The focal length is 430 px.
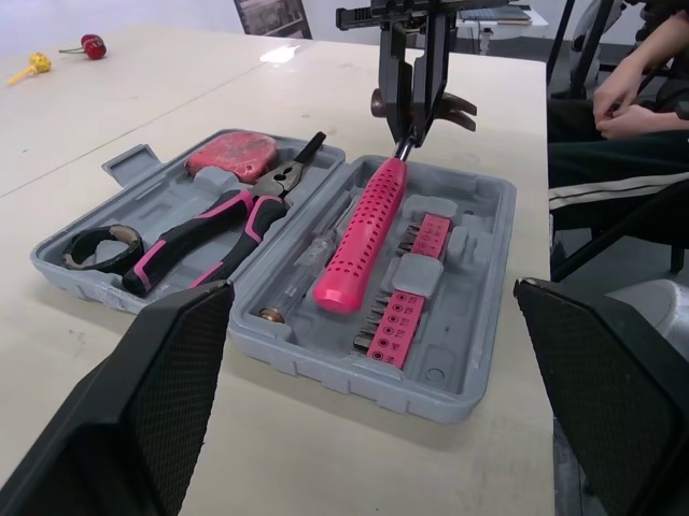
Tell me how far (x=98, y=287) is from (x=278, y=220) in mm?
105

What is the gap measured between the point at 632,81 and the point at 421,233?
3.209ft

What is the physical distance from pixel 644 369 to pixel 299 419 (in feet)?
0.454

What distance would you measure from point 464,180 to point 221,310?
0.255 metres

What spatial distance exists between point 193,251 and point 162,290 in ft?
0.117

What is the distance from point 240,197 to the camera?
0.277 m

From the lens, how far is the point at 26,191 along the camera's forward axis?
0.318 m

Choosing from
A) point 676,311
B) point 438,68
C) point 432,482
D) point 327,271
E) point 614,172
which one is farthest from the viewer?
point 614,172

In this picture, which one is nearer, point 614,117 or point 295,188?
point 295,188

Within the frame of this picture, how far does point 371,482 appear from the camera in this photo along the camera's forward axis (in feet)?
0.507

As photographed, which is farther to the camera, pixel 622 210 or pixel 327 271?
pixel 622 210

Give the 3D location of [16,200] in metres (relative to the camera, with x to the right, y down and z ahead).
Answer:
(-0.241, -0.043, 0.308)

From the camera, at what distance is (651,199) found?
85.5 cm

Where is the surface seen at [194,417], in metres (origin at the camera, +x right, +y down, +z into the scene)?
(-0.027, 0.029, 0.077)

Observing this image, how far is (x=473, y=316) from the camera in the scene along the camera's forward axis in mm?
213

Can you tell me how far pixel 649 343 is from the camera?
66mm

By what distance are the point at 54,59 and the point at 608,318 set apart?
80.1 centimetres

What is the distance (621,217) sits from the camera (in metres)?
0.908

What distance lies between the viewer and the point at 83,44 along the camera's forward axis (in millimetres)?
635

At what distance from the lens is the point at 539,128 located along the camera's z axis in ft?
1.425

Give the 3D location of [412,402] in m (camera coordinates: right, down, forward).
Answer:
(0.028, 0.058, 0.168)

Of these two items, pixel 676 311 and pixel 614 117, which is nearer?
pixel 676 311

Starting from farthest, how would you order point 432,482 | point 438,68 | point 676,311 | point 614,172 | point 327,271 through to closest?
point 614,172 → point 676,311 → point 438,68 → point 327,271 → point 432,482
